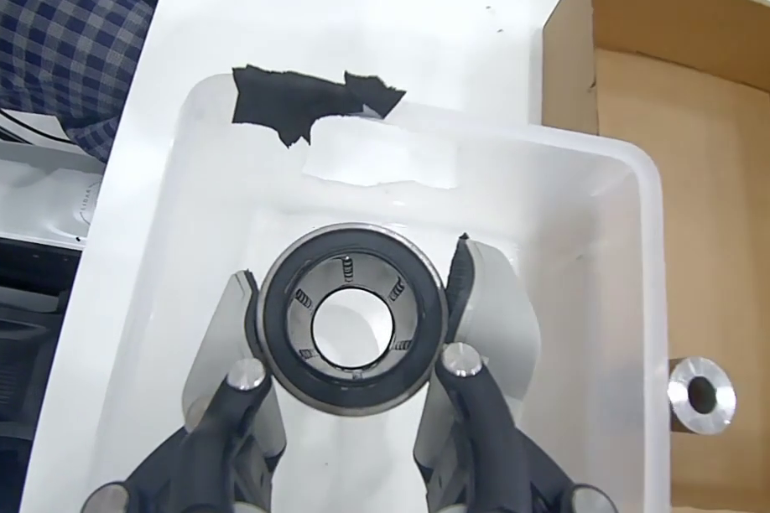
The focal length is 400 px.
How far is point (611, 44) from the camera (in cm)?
29.1
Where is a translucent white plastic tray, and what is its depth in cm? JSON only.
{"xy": [573, 206], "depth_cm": 20.0}
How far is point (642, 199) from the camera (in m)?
0.160
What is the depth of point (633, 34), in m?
0.279
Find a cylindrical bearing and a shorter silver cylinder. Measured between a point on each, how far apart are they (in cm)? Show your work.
Cylindrical bearing: pixel (324, 379), depth: about 10.2 cm
Shorter silver cylinder: pixel (700, 388), depth: about 18.9 cm
Gap across the image: about 18.2 cm
Depth gap = 18.9 - 10.2 = 8.7 cm
Straight-line distance = sqrt(gap across the image^2 + depth gap^2) = sqrt(18.2^2 + 8.7^2) = 20.2 cm
